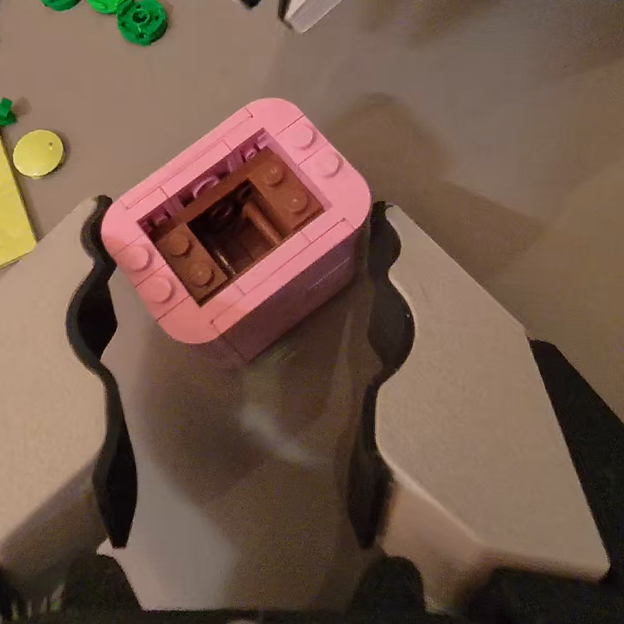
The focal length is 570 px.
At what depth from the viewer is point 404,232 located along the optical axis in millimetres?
121

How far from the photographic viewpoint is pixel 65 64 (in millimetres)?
175

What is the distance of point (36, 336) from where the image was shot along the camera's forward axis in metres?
0.09

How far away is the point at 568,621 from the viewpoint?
62 mm

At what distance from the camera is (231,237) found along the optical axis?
0.14 metres

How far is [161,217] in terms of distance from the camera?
0.399 feet

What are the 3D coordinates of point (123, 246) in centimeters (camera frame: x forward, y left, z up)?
(11.5, 4.0, 1.4)

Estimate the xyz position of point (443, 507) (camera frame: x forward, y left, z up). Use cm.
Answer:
(7.1, -1.5, -2.2)

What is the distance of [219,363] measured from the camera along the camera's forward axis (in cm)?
14.8

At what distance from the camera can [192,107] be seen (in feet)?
0.56

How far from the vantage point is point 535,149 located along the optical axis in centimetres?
16.9
